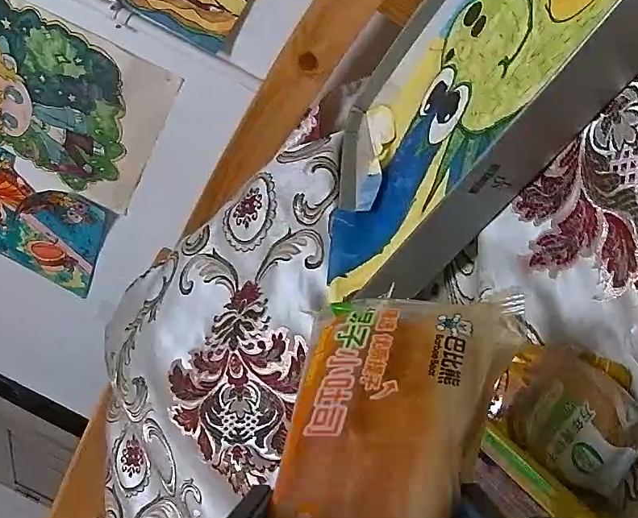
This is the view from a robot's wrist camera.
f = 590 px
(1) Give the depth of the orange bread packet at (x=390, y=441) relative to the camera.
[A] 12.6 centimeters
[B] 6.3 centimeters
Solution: A
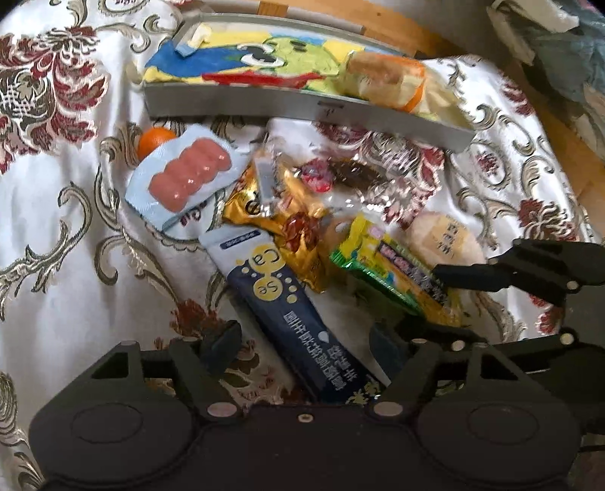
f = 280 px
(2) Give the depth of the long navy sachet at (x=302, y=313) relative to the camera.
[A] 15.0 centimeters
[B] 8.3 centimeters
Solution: A
